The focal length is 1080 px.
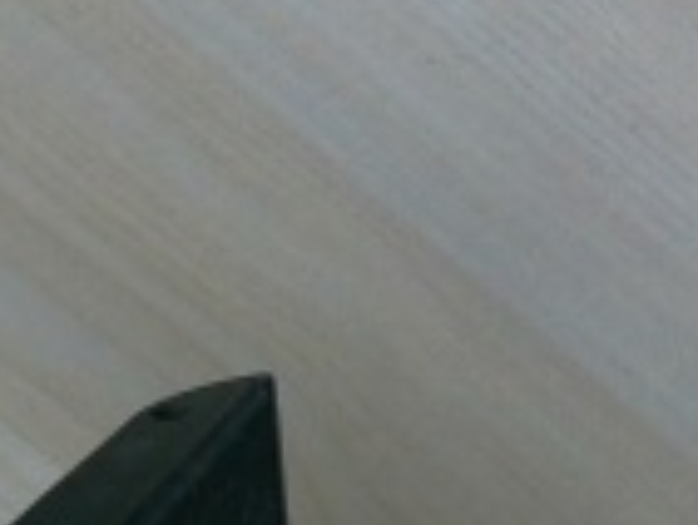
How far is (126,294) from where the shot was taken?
17.2 centimetres

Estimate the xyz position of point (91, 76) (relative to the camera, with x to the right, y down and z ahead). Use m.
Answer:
(-0.037, -0.027, 0.178)

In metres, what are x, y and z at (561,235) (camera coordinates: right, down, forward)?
(0.035, -0.005, 0.175)

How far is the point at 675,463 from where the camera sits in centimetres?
16.9

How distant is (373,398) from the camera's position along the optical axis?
6.68 inches

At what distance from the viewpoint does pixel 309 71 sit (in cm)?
17.9

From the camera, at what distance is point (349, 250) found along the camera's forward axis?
0.571 feet

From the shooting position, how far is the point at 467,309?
173mm

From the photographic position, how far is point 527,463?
0.168 metres

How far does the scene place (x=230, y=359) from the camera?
0.171m

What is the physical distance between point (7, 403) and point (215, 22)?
0.065 meters

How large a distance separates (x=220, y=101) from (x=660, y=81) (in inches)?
2.83

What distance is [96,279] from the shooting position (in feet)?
0.565

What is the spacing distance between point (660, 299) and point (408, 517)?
5.5 centimetres

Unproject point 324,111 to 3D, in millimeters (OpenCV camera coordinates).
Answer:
(-3, -24, 178)
